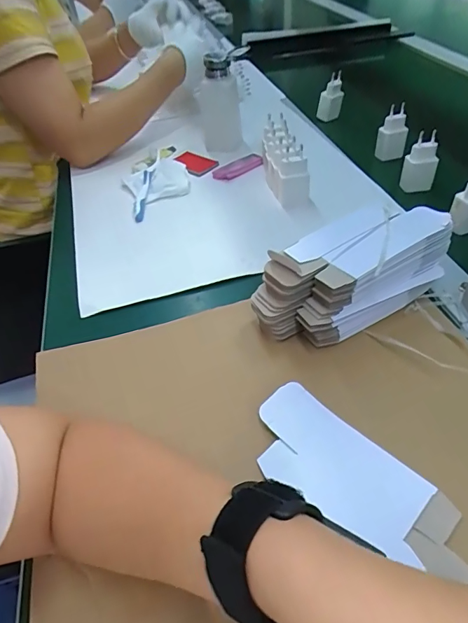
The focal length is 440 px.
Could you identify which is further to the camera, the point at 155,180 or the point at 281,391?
the point at 155,180

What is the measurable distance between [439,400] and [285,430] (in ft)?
0.49

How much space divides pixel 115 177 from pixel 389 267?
1.471ft

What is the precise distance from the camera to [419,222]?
411 mm

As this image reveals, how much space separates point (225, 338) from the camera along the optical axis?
16.98 inches

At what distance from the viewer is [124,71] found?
38.98 inches

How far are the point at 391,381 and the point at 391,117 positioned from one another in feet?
1.51

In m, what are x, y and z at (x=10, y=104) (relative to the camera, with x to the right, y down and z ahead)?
(-0.330, -0.306, 0.645)

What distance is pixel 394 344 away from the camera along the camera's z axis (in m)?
0.39

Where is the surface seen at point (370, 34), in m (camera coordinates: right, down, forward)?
(0.393, -0.796, 1.253)

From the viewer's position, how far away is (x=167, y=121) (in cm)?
80.8

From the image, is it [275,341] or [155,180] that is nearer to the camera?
[275,341]

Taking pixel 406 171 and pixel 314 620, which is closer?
pixel 314 620

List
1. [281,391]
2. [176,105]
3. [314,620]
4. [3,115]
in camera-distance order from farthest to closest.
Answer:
[176,105] > [3,115] > [281,391] > [314,620]

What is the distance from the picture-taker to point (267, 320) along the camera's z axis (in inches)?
15.73

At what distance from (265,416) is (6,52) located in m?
0.61

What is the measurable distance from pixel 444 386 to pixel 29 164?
69.1 cm

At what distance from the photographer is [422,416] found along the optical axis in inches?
15.54

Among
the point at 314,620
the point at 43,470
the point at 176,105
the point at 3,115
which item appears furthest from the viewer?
the point at 176,105

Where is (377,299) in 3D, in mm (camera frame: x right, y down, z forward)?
(132, -11, 399)

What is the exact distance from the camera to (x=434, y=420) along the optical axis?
392 mm

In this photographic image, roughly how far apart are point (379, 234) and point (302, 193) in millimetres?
211

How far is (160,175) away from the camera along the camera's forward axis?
2.170 ft
